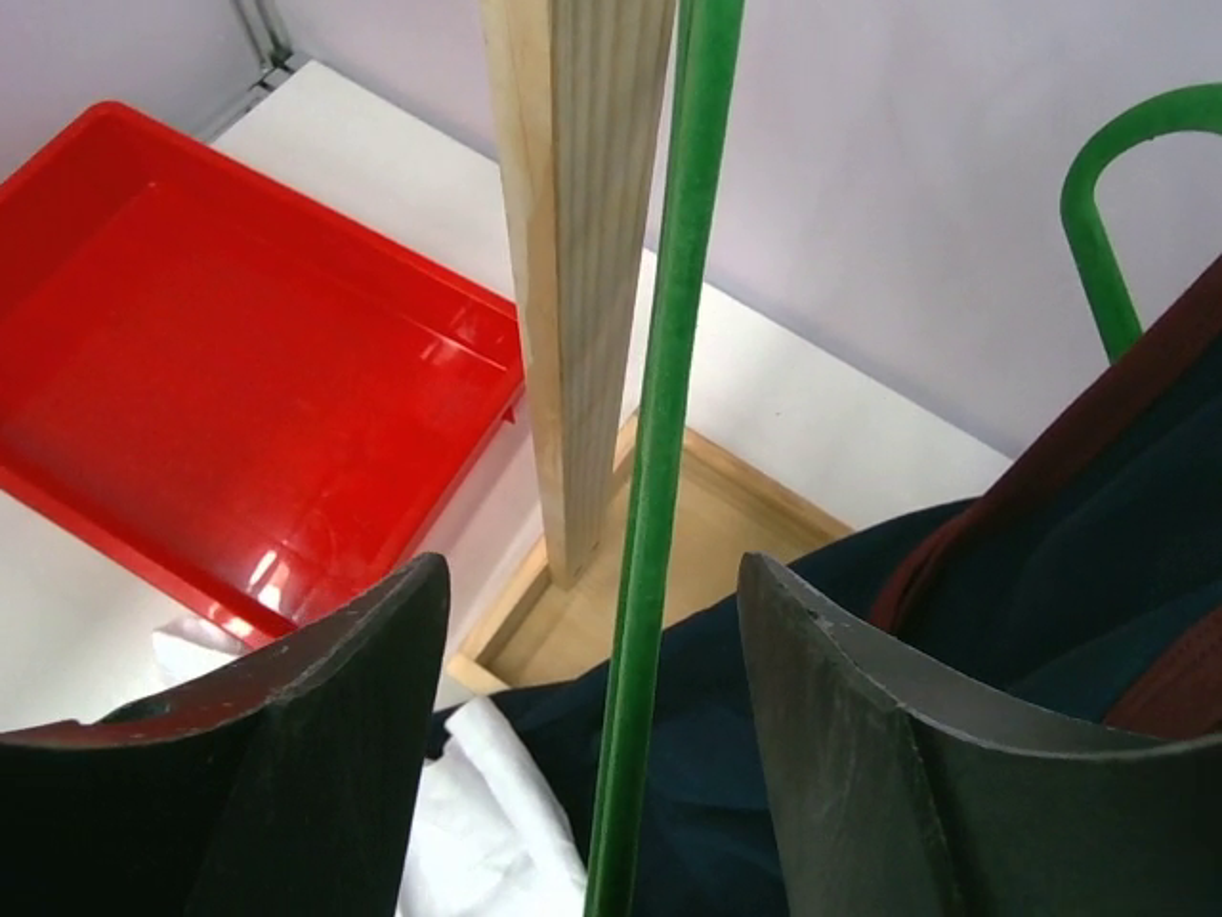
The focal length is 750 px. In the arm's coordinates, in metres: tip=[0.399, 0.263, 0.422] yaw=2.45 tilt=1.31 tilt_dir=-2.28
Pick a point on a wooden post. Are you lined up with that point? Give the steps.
Wooden post: pixel (575, 65)
Going straight down, the gripper lands at: (566, 727)
Error right in the image: about -0.007 m
Error up in the image: about 0.081 m
Image right, in the arm's axes = (cos(yaw), sin(yaw)) = (cos(2.45), sin(2.45)) = (-0.770, 0.638)
Image up, in the arm's axes = (-sin(yaw), cos(yaw)) = (-0.638, -0.770)
Move = error right * image right + error up * image up = -0.007 * (-0.770, 0.638) + 0.081 * (-0.638, -0.770) = (-0.046, -0.067) m
New position = tip + move = (0.399, 0.263) + (-0.046, -0.067) = (0.353, 0.196) m
Length of the move = sqrt((-0.046)^2 + (-0.067)^2) = 0.081 m
Lined up (within 0.02 m)? 0.081 >= 0.02, so no
